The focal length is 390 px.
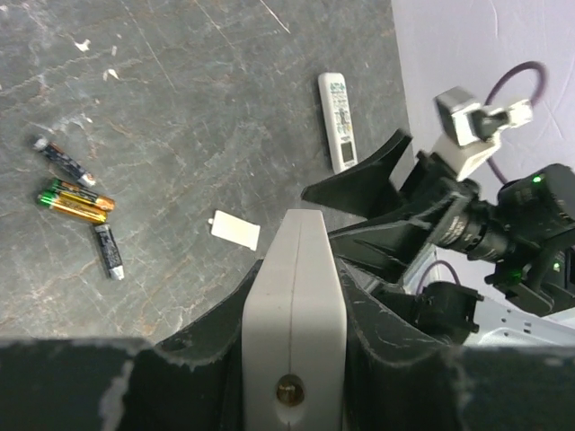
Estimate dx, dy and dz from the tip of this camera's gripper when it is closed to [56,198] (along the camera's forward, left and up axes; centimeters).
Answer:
(10.5, 15.3, 3.0)

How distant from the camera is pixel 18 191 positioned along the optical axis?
0.807 ft

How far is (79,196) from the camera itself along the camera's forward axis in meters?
0.266

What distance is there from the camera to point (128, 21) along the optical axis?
0.998 ft

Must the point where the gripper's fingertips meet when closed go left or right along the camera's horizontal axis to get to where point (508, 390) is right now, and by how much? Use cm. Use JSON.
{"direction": "right", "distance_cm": 1.9}

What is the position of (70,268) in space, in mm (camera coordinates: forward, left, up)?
(268, 147, -36)

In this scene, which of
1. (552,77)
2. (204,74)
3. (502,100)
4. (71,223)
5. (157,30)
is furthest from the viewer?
(502,100)

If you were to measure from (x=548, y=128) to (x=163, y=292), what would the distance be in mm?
684

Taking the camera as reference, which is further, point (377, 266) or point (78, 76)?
point (377, 266)

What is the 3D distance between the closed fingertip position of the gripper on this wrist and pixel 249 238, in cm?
25.4

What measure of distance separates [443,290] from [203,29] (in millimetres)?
433

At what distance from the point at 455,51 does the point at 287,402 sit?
30.62 inches

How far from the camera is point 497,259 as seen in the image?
0.378m

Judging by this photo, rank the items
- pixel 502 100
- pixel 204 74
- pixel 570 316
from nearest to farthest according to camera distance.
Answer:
pixel 204 74
pixel 570 316
pixel 502 100

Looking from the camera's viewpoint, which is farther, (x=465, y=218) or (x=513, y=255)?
(x=513, y=255)

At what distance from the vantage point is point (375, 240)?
1.035 ft

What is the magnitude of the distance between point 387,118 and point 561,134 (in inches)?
11.86

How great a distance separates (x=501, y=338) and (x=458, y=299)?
69 millimetres

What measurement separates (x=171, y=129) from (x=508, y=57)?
616 millimetres

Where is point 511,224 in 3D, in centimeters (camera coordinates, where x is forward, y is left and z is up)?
(33.6, -20.0, -0.8)

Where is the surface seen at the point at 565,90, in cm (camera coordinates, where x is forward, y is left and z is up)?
(62.3, -46.5, 21.0)

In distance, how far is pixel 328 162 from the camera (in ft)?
1.714

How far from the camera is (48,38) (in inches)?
10.25

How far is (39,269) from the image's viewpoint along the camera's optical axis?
25.4 centimetres

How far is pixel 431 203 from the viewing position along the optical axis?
0.962 feet

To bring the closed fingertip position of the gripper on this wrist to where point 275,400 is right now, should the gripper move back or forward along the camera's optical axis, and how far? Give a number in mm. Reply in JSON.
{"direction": "back", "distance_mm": 76}
